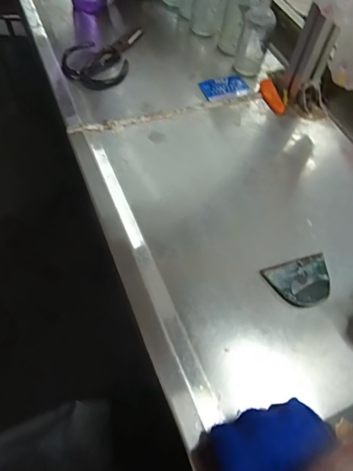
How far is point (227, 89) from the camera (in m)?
0.62
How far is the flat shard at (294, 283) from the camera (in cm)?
42.9
